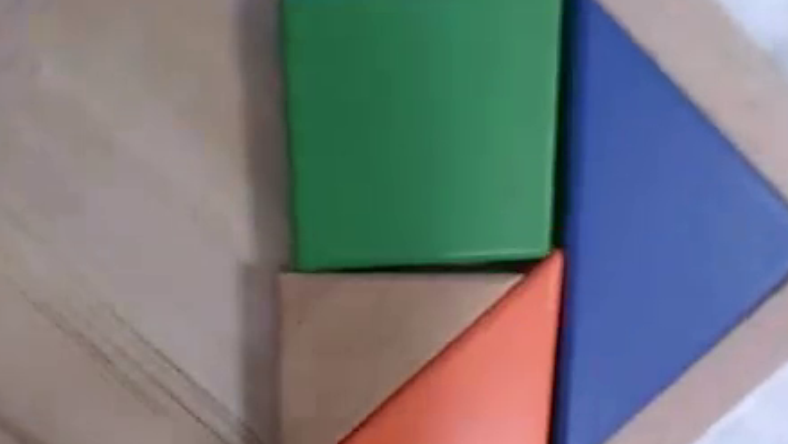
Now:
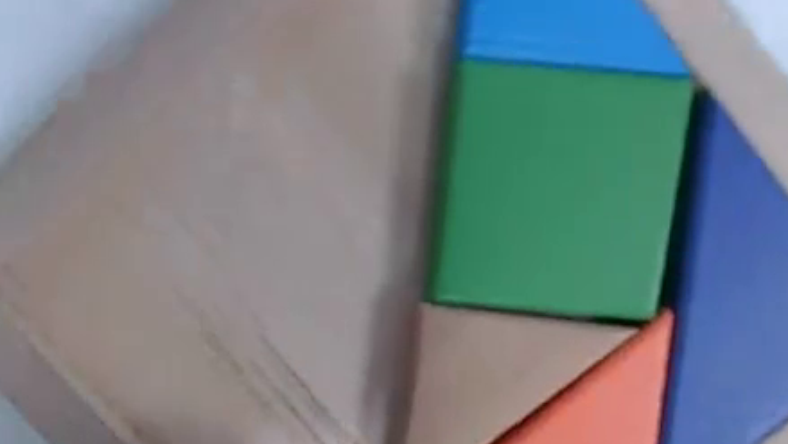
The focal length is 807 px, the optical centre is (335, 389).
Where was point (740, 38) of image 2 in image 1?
out of view
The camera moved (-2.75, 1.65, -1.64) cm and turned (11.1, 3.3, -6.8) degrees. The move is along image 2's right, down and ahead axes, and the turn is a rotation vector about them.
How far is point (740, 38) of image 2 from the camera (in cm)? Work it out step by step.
Match in image 1: out of view, so can't triangulate
Estimated depth ~ 12.8 cm
